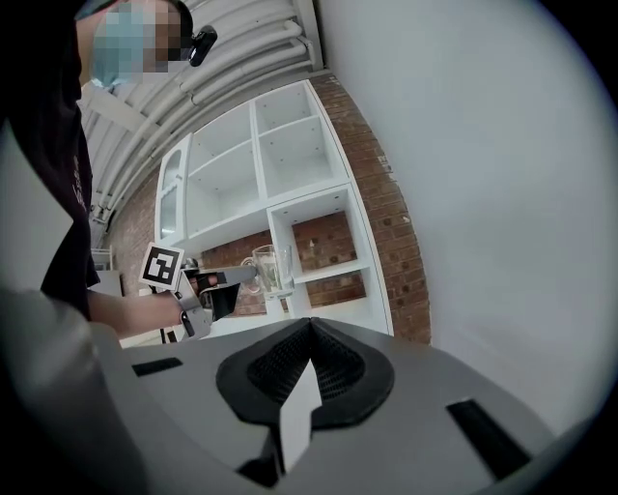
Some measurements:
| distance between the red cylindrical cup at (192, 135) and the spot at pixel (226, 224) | can't see any red cylindrical cup |
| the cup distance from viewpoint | 10.6 in |
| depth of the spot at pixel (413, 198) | 23.0 in |
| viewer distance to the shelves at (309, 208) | 20.8 in |
